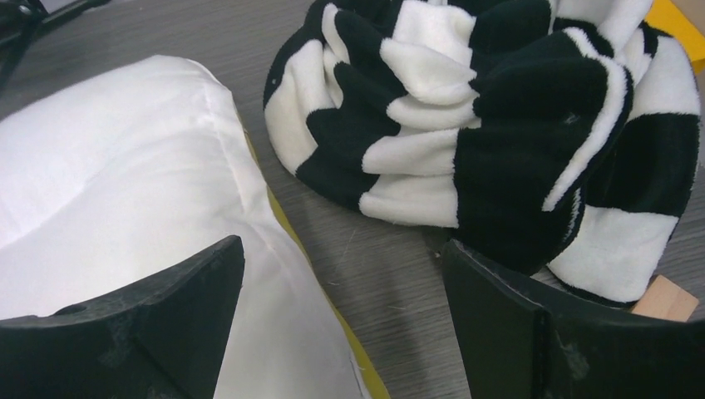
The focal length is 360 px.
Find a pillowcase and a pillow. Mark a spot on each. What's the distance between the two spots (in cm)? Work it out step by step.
Pillowcase: pixel (498, 107), depth: about 17.9 cm
Pillow: pixel (125, 167), depth: about 20.1 cm
Gap in the image plane: about 20.3 cm
Depth gap = 20.1 - 17.9 = 2.2 cm
Distance = sqrt(gap in the image plane^2 + depth gap^2) = sqrt(20.3^2 + 2.2^2) = 20.4 cm
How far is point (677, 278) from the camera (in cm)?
23.3
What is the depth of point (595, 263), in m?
0.218
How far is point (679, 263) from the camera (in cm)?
23.6
